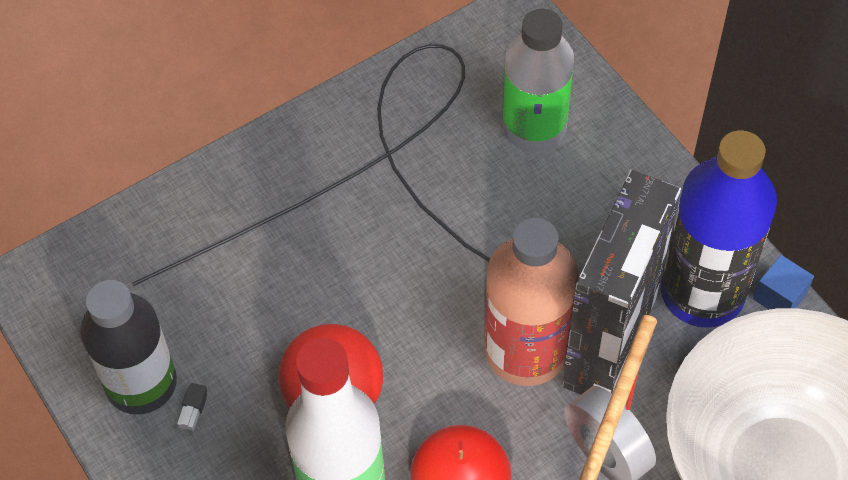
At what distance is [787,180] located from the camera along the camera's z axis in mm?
1757

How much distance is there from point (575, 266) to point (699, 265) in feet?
0.317

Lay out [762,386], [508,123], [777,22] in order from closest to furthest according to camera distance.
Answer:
1. [762,386]
2. [508,123]
3. [777,22]

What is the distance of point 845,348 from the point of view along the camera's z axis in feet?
3.733

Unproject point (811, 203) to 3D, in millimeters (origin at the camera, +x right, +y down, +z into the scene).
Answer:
(422, -40, 1737)

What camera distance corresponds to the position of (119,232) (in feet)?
4.116

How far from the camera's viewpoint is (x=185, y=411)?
1.163 meters

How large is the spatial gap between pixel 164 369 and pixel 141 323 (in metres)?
0.063

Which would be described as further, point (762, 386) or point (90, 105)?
point (90, 105)

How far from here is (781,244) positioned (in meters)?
1.844

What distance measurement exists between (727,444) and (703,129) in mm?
778

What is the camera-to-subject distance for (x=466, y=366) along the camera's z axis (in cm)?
119.0

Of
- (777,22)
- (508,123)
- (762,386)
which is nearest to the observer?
(762,386)

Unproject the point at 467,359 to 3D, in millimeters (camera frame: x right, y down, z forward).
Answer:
(32, 89, 1193)

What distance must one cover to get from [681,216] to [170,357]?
0.382 meters

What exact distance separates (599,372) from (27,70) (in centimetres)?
152.0

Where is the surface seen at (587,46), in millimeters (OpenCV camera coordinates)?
(137, -162, 1339)

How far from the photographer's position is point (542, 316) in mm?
1087

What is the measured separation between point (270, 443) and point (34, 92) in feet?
4.517

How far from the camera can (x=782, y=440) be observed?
1.151m

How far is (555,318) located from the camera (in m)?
1.097

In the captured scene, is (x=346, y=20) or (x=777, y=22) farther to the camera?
(x=346, y=20)
